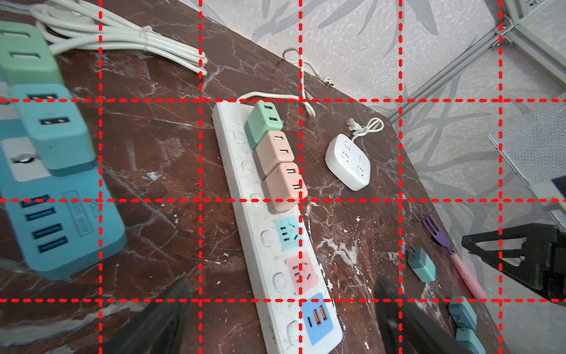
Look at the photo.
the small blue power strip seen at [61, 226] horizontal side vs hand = Left
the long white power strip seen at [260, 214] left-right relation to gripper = Left
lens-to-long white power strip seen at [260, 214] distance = 8.9 in
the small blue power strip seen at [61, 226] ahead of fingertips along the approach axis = 1.9 in
